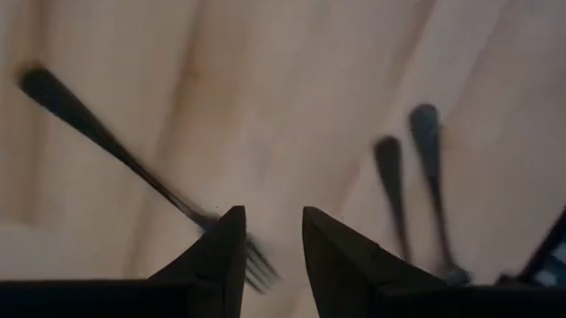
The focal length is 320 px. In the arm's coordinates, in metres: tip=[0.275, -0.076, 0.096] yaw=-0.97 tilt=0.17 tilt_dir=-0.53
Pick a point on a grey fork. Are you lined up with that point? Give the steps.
Grey fork: at (42, 85)
Going straight down, the gripper lands at: (241, 151)
Offset right in the image: about -0.116 m
Offset up in the image: about 0.044 m
Image right, in the arm's axes = (cos(yaw), sin(yaw)) = (cos(-0.97), sin(-0.97)) = (0.565, -0.825)
Image up, in the arm's axes = (-sin(yaw), cos(yaw)) = (0.825, 0.565)
Move = offset right * image right + offset up * image up = -0.116 * (0.565, -0.825) + 0.044 * (0.825, 0.565) = (-0.029, 0.121) m
Target = tip + move = (0.275, -0.076) + (-0.029, 0.121) = (0.246, 0.045) m
Distance to move = sqrt((-0.029)^2 + 0.121^2) = 0.124 m
Lined up (within 0.02 m)? 0.124 >= 0.02, so no
